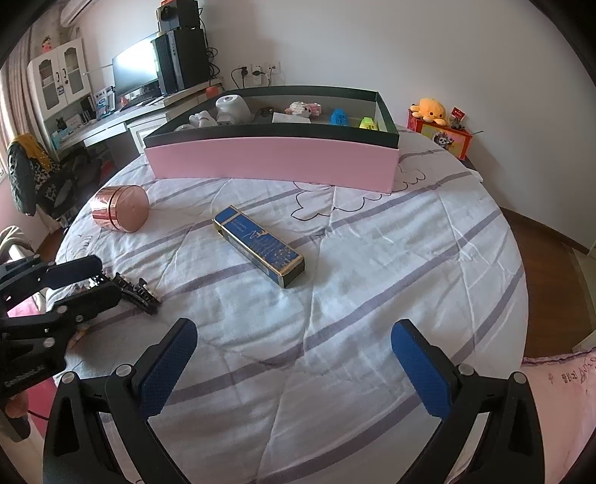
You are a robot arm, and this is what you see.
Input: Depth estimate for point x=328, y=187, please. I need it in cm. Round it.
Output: approximately 20 cm
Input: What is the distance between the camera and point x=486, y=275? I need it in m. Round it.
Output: approximately 0.13 m
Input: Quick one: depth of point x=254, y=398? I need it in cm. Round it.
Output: approximately 9 cm
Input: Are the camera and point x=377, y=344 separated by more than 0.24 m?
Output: no
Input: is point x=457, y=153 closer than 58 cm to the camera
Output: no
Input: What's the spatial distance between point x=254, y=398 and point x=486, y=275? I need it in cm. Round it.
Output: approximately 17 cm
